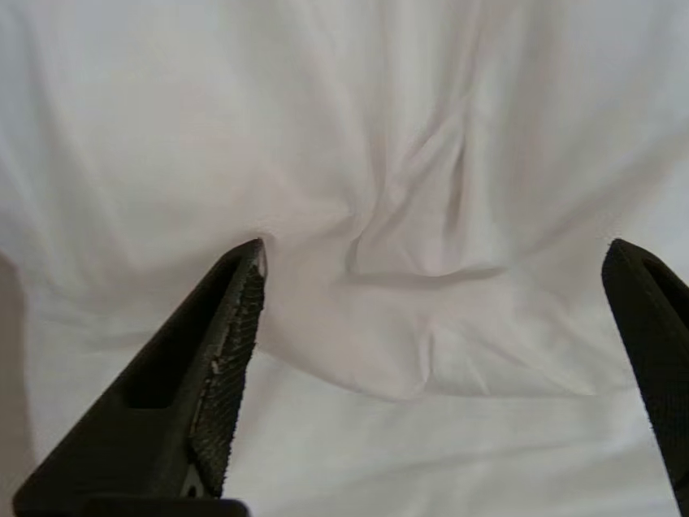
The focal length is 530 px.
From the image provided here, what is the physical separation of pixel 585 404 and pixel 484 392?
1.68 inches

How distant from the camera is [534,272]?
0.221m

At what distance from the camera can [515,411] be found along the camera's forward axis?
0.213m

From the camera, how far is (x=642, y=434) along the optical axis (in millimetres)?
208

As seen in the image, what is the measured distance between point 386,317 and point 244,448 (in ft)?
0.252

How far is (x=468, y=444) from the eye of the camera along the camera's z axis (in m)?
0.213

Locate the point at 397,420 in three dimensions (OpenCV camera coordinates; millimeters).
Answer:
(22, 66, 214)

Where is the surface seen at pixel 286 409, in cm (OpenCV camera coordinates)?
(-2.3, 6.1, 21.4)

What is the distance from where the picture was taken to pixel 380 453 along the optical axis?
21.2 cm

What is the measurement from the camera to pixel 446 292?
22.0 centimetres

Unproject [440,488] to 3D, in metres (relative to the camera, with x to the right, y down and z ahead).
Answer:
(0.040, 0.095, 0.212)

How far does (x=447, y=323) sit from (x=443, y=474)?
0.203ft

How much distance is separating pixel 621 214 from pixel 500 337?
0.245 feet

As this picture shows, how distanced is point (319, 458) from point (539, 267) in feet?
0.398

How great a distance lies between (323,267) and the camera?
21.9 cm

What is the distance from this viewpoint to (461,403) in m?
0.215

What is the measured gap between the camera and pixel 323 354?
8.54 inches

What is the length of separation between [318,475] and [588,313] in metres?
0.131
